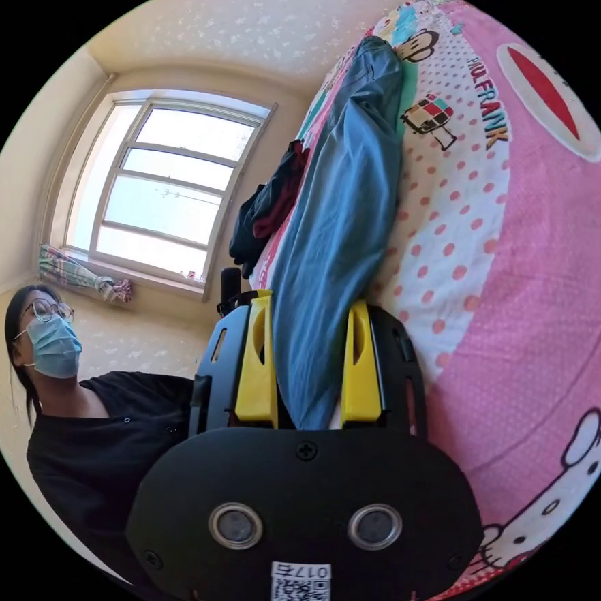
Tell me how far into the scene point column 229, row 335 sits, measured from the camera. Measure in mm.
88 mm.
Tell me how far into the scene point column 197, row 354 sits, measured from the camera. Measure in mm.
1207 mm.
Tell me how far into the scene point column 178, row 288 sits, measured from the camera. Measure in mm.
1325 mm.
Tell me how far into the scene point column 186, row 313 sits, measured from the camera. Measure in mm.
1441 mm.
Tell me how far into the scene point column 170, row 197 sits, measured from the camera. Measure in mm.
1234 mm.
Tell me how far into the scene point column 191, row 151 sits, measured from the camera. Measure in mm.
1142 mm.
